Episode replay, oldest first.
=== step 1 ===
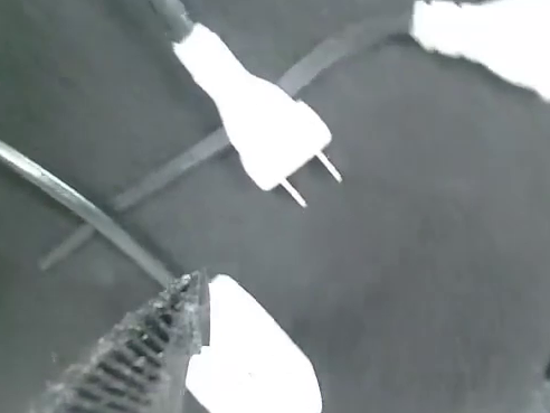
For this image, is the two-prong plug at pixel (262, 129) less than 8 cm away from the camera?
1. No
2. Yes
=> 1
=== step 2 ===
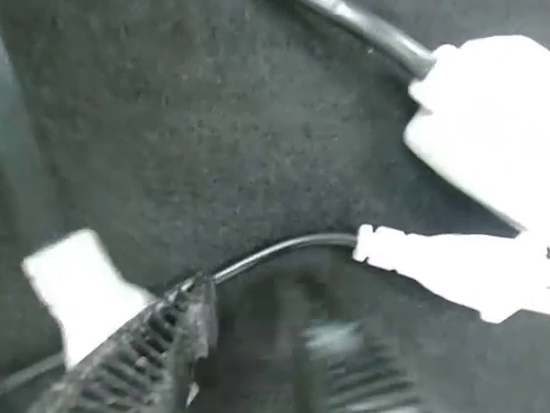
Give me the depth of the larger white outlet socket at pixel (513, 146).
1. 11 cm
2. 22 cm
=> 1
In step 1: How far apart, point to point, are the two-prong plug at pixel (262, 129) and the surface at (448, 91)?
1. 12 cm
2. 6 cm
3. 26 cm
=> 2
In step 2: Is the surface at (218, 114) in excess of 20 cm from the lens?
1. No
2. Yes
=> 1
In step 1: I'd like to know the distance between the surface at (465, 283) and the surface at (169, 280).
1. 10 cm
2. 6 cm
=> 1
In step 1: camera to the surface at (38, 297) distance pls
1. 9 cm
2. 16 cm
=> 2
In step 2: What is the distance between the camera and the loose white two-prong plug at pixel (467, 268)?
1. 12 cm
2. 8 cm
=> 1
